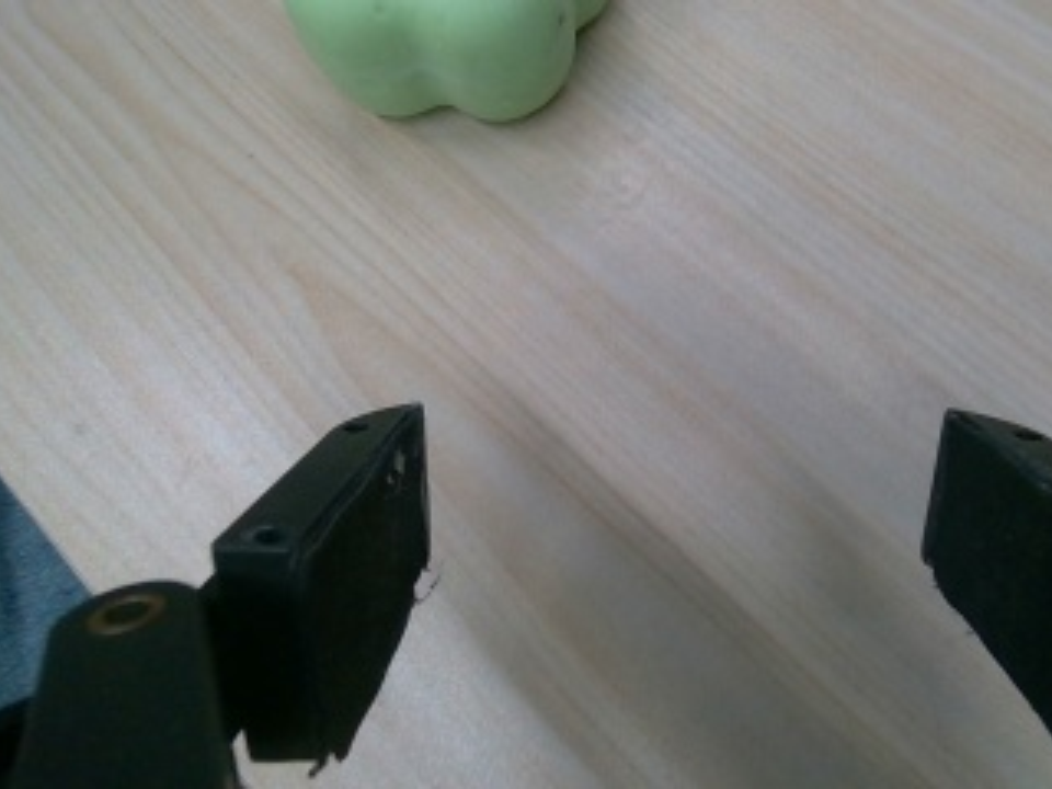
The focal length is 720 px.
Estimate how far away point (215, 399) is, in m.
0.139
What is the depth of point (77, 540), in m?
0.135
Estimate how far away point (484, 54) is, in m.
0.125
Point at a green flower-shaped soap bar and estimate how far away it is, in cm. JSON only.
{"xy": [415, 57], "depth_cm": 13.0}
